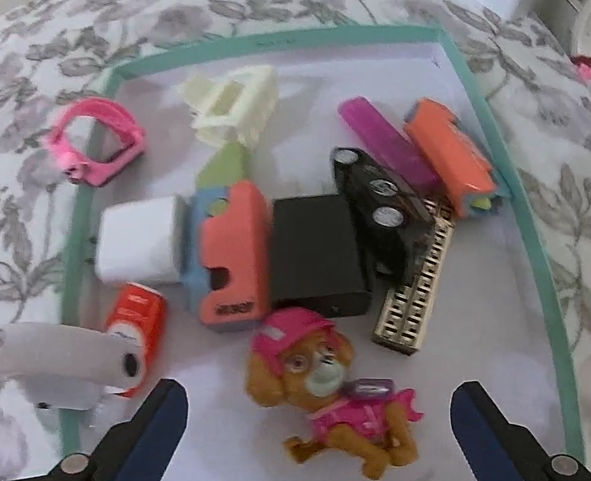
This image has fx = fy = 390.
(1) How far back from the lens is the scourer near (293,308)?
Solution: No scourer visible.
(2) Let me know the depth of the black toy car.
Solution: About 15.5 centimetres.
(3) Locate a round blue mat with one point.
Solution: Not visible.
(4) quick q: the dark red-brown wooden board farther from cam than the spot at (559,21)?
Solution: Not in the image.
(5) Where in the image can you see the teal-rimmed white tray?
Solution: (530,223)
